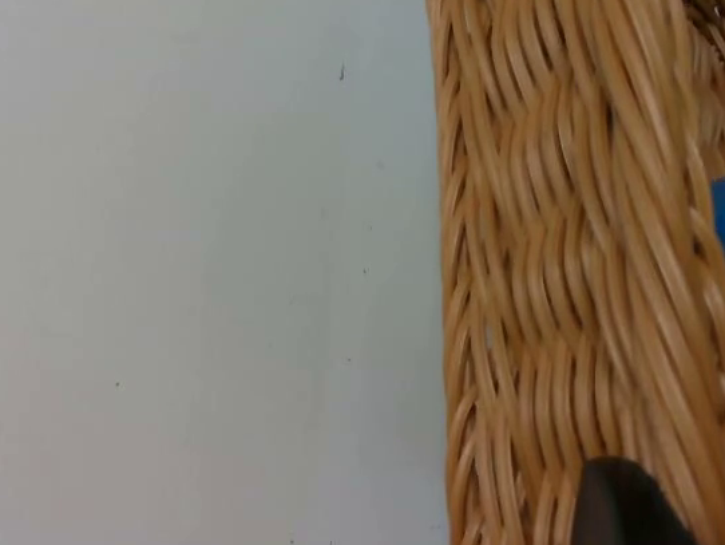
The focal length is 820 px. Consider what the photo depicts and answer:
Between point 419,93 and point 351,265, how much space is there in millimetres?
92

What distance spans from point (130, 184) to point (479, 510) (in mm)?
172

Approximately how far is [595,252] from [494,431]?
1.69 inches

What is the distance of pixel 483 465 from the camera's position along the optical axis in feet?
0.522

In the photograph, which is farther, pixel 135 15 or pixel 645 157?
pixel 135 15

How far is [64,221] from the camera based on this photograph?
10.36 inches

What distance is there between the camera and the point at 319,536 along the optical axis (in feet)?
0.961

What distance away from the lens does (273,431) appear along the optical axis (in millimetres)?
290

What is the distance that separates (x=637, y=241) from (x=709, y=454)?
0.032m

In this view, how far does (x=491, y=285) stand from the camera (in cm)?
16.3

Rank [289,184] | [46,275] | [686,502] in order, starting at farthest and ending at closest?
1. [289,184]
2. [46,275]
3. [686,502]

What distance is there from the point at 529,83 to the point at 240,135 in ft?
0.545

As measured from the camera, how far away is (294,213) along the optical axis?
31.4cm

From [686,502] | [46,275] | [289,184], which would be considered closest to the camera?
[686,502]

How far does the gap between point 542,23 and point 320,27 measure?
0.196 m

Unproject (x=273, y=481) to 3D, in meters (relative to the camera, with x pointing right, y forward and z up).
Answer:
(-0.031, 0.287, -0.073)

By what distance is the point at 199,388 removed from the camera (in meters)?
0.278

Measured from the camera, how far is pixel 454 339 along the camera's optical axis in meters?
0.175

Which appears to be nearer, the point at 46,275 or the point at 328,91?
the point at 46,275

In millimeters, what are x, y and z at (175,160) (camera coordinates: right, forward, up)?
(-65, 290, 39)

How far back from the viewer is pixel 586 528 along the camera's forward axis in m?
0.112

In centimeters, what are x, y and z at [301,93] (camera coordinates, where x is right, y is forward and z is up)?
(-2.4, 32.7, 7.1)

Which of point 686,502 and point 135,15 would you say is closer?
point 686,502
